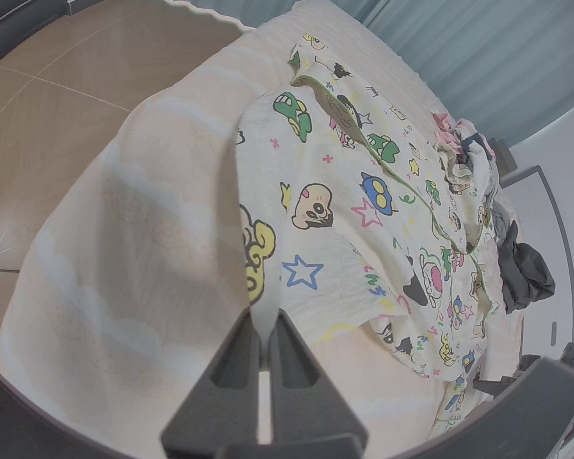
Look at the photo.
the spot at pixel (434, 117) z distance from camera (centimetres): 57.8
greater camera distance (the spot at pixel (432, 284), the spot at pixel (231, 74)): spot at pixel (432, 284)
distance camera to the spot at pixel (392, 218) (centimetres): 17.9
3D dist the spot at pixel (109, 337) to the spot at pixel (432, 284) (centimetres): 29.2
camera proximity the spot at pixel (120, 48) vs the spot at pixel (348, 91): spot at pixel (348, 91)
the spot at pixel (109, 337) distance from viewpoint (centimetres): 7.6
